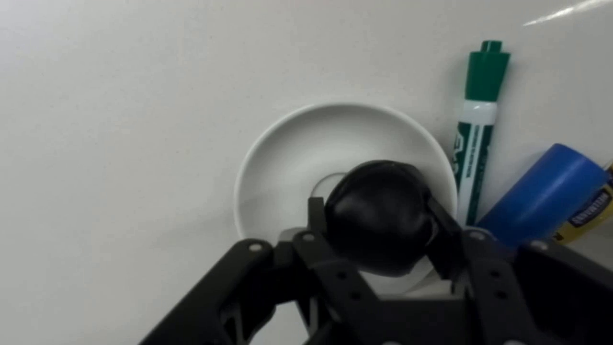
Depth reading at the green marker at pixel <479, 115>?
Answer: about 17.0 cm
Depth reading at the white saucer at pixel <283, 157>?
Answer: about 18.9 cm
Depth reading at the spot at pixel <437, 134>?
Answer: about 18.9 cm
